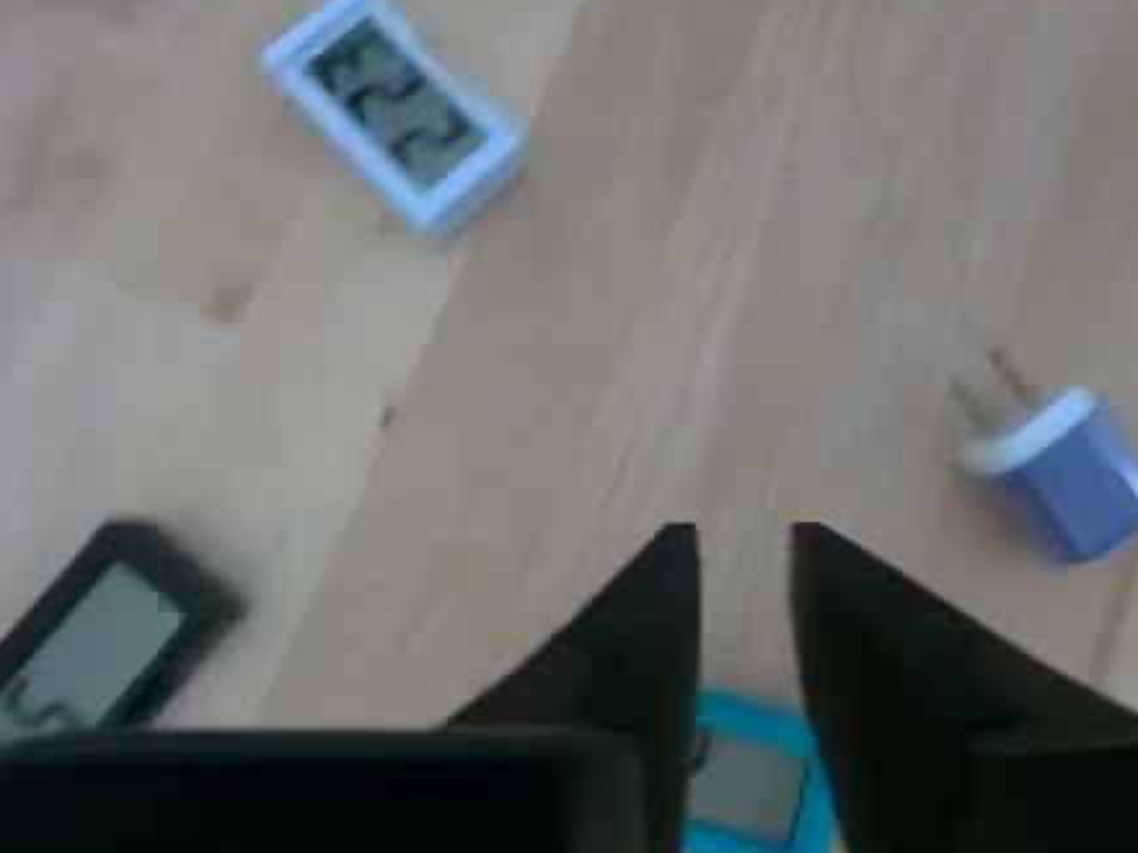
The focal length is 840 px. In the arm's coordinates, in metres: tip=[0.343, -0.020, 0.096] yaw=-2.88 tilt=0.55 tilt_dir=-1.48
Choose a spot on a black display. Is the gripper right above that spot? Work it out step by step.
Black display: at (73, 668)
Where the gripper would land: (662, 558)
Offset right in the picture ≈ -0.131 m
Offset up in the picture ≈ -0.024 m
Picture right, in the arm's axes = (cos(yaw), sin(yaw)) = (cos(-2.88), sin(-2.88)) = (-0.966, -0.259)
Picture up, in the arm's axes = (-sin(yaw), cos(yaw)) = (0.259, -0.966)
Move = offset right × picture right + offset up × picture up = -0.131 × (-0.966, -0.259) + (-0.024) × (0.259, -0.966) = (0.120, 0.057) m
Goal = tip + move = (0.343, -0.020) + (0.120, 0.057) = (0.463, 0.037) m
Distance to move = √(0.120² + 0.057²) = 0.133 m
Lined up (within 0.02 m)? 0.133 ≥ 0.02, so no
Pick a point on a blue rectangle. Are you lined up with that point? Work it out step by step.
Blue rectangle: at (748, 771)
Where the gripper would land: (662, 558)
Offset right in the picture ≈ 0.018 m
Offset up in the picture ≈ -0.048 m
Picture right, in the arm's axes = (cos(yaw), sin(yaw)) = (cos(-2.88), sin(-2.88)) = (-0.966, -0.259)
Picture up, in the arm's axes = (-sin(yaw), cos(yaw)) = (0.259, -0.966)
Move = offset right × picture right + offset up × picture up = 0.018 × (-0.966, -0.259) + (-0.048) × (0.259, -0.966) = (-0.030, 0.042) m
Goal = tip + move = (0.343, -0.020) + (-0.030, 0.042) = (0.313, 0.022) m
Distance to move = √((-0.030)² + 0.042²) = 0.052 m
Lined up (within 0.02 m)? 0.052 ≥ 0.02, so no
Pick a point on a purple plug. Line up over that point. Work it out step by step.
Purple plug: at (1064, 458)
Where the gripper would land: (662, 558)
Offset right in the picture ≈ 0.089 m
Offset up in the picture ≈ 0.022 m
Picture right, in the arm's axes = (cos(yaw), sin(yaw)) = (cos(-2.88), sin(-2.88)) = (-0.966, -0.259)
Picture up, in the arm's axes = (-sin(yaw), cos(yaw)) = (0.259, -0.966)
Move = offset right × picture right + offset up × picture up = 0.089 × (-0.966, -0.259) + 0.022 × (0.259, -0.966) = (-0.080, -0.044) m
Goal = tip + move = (0.343, -0.020) + (-0.080, -0.044) = (0.263, -0.064) m
Distance to move = √((-0.080)² + (-0.044)²) = 0.091 m
Lined up already (within 0.02 m)? 0.091 ≥ 0.02, so no
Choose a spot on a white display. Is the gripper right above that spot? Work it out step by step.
White display: at (389, 140)
Where the gripper would land: (662, 558)
Offset right in the picture ≈ -0.070 m
Offset up in the picture ≈ 0.102 m
Picture right, in the arm's axes = (cos(yaw), sin(yaw)) = (cos(-2.88), sin(-2.88)) = (-0.966, -0.259)
Picture up, in the arm's axes = (-sin(yaw), cos(yaw)) = (0.259, -0.966)
Move = offset right × picture right + offset up × picture up = -0.070 × (-0.966, -0.259) + 0.102 × (0.259, -0.966) = (0.094, -0.080) m
Goal = tip + move = (0.343, -0.020) + (0.094, -0.080) = (0.437, -0.100) m
Distance to move = √(0.094² + (-0.080)²) = 0.123 m
Lined up (within 0.02 m)? 0.123 ≥ 0.02, so no
